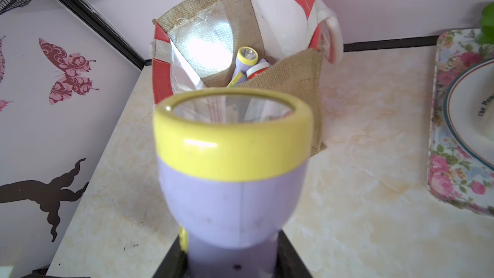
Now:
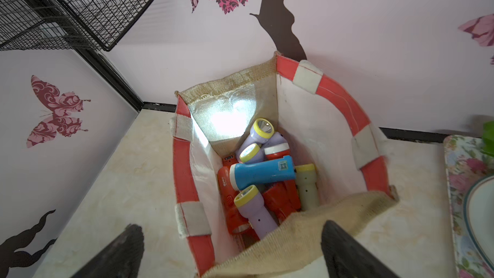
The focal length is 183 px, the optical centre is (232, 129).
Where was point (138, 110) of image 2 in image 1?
[141, 68]
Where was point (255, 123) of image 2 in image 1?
[239, 53]
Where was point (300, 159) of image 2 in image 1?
hidden
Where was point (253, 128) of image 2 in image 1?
[237, 57]
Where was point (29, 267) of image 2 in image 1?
[74, 201]
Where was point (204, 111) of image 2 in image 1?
[185, 39]
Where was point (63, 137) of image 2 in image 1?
[78, 95]
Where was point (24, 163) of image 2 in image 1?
[51, 118]
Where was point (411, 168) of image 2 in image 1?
[400, 73]
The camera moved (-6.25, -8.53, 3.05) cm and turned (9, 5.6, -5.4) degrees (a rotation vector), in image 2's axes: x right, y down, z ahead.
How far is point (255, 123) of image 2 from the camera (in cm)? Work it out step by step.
In image 1: (239, 53)
Lens distortion: small, but non-square pixels can throw off triangulation
Depth by eye: about 38.6 cm
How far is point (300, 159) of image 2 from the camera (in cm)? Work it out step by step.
In image 1: hidden, so can't triangulate
Depth by eye: about 38.8 cm
